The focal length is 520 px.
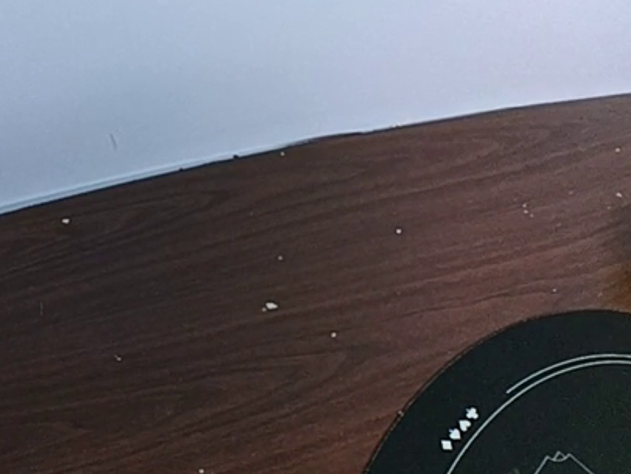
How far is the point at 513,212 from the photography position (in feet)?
1.626

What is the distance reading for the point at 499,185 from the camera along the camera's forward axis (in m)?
0.518

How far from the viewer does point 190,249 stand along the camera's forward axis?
441 mm

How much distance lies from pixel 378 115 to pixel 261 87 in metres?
0.139

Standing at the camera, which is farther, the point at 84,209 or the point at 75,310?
the point at 84,209

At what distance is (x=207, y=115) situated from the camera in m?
0.486

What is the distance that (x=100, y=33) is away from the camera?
15.15 inches

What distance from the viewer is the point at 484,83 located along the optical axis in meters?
0.570

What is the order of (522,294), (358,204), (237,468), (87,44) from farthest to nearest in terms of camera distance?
(358,204) → (522,294) → (87,44) → (237,468)

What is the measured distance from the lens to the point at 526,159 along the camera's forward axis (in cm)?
54.8

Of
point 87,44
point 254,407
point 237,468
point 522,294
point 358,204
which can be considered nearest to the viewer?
point 237,468

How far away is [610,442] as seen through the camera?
0.350 metres

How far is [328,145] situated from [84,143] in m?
0.245

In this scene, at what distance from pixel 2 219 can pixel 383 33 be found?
0.416m

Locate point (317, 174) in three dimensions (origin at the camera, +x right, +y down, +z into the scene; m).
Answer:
(0.002, -0.060, 0.508)

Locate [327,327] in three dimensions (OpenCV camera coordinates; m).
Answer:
(0.009, 0.070, 0.404)

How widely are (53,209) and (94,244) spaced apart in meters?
0.068

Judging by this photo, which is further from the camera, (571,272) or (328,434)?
(571,272)

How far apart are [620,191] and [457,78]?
0.228 m

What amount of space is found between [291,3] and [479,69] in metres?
0.241

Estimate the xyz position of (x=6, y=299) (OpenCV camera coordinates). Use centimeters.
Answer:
(-26.5, 5.3, 39.4)

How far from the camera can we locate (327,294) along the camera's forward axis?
0.423 m

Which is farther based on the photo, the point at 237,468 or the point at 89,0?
the point at 89,0
